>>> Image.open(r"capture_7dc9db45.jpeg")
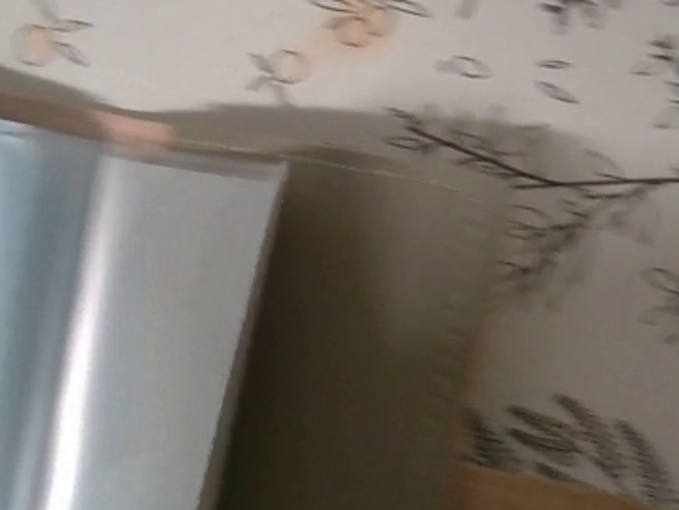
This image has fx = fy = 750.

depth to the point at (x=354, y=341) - 12 centimeters
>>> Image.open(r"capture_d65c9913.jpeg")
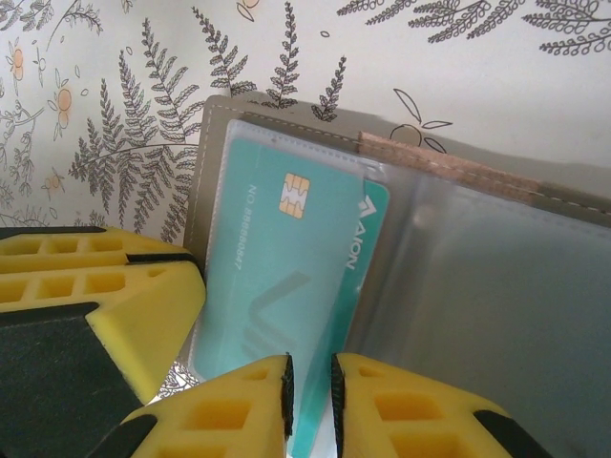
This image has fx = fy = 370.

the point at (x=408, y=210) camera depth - 9 centimeters
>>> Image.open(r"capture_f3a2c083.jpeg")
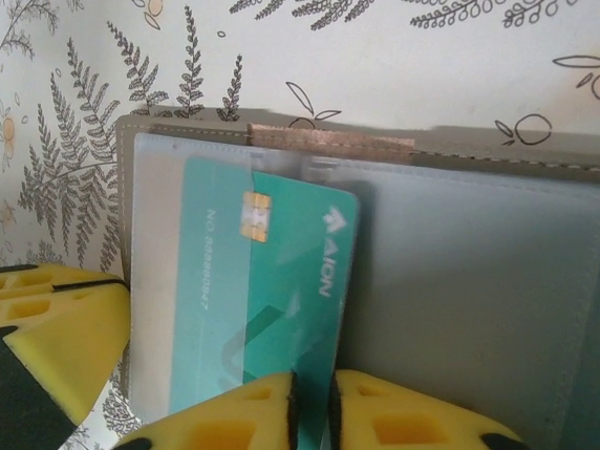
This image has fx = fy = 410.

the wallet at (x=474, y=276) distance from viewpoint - 7 centimeters
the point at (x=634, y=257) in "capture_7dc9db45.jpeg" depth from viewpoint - 11 centimeters
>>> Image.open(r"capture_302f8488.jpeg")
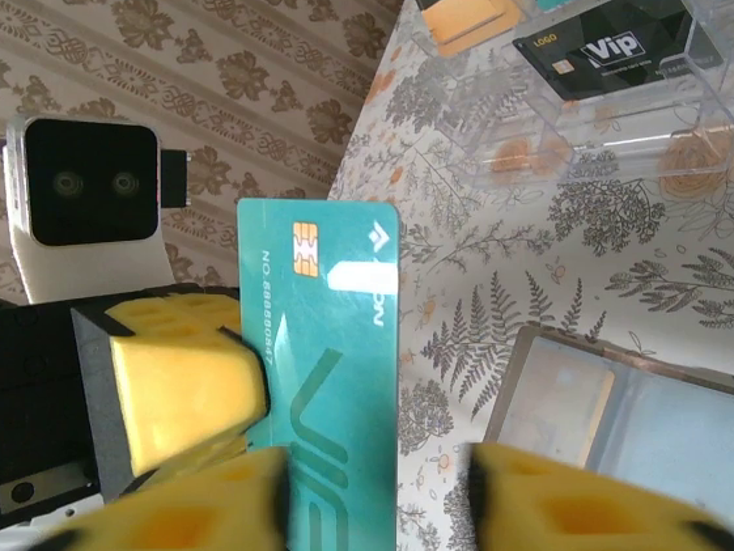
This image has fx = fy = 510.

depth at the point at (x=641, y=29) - 24 centimeters
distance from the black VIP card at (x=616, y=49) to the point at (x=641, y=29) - 2 centimeters
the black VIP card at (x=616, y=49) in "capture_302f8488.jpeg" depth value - 26 centimeters
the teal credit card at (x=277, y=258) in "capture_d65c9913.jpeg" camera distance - 11 centimeters
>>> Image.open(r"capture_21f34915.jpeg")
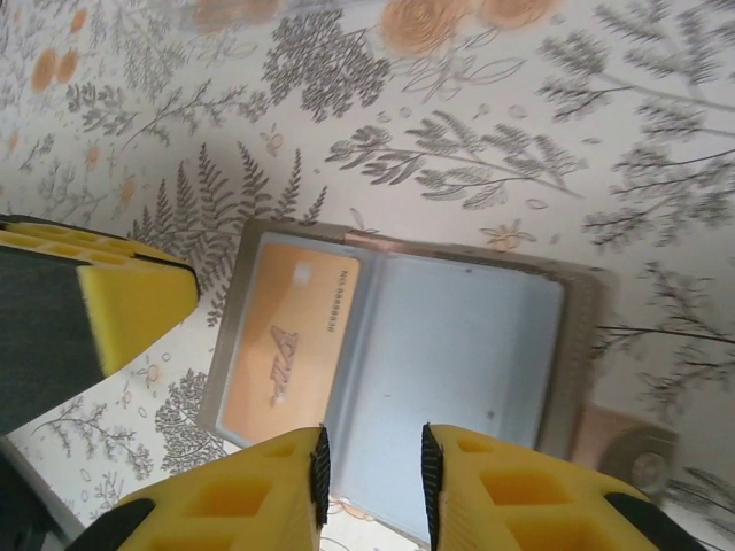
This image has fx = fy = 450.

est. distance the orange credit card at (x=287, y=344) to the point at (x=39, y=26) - 42 centimeters
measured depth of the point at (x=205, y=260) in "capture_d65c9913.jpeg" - 13 centimeters
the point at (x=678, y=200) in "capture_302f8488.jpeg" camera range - 25 centimeters
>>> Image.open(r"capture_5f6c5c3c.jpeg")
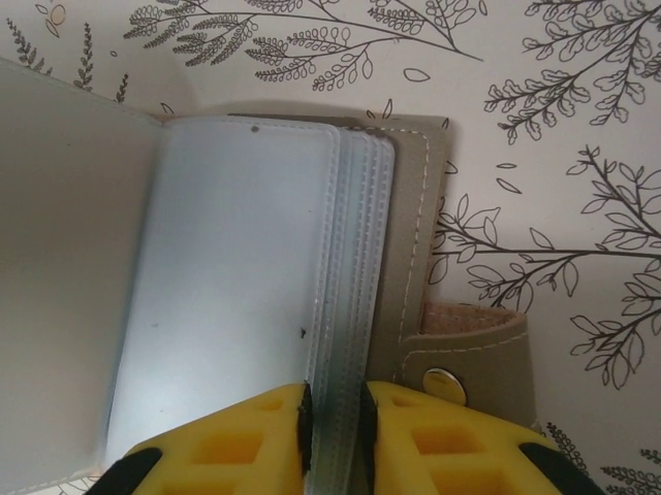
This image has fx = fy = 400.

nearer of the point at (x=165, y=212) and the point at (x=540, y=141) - the point at (x=540, y=141)
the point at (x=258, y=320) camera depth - 10 centimeters
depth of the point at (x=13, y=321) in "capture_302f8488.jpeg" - 15 centimeters
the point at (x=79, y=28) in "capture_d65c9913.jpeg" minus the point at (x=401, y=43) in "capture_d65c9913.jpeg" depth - 8 centimeters
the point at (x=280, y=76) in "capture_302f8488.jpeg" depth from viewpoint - 72 centimeters
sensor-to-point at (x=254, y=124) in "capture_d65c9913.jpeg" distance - 11 centimeters
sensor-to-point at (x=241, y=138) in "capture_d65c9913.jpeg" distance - 11 centimeters
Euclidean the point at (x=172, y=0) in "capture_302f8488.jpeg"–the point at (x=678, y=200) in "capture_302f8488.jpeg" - 64 centimeters
